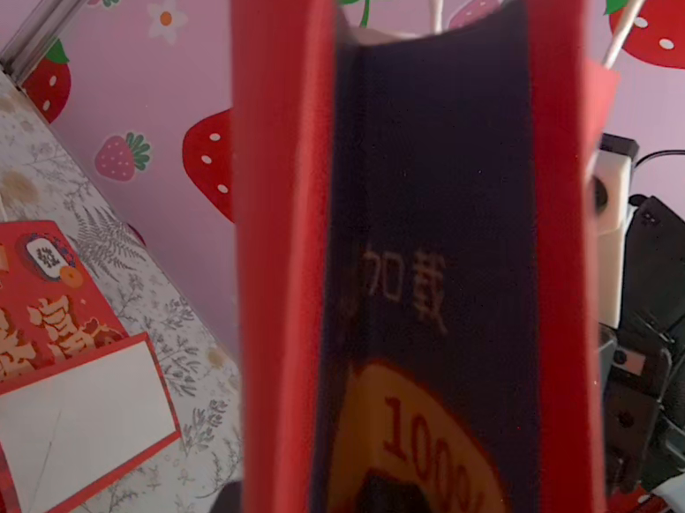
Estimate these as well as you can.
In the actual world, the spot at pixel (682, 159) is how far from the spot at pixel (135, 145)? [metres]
Estimated: 0.692 m.
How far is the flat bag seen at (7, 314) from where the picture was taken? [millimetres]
About 543 mm.
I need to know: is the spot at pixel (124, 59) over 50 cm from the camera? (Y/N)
Y.
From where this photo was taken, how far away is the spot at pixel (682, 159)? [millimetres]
Estimated at 652 mm.
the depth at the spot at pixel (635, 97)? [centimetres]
Approximately 64.8 cm.
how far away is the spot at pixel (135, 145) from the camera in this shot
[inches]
It's 32.2 in away.
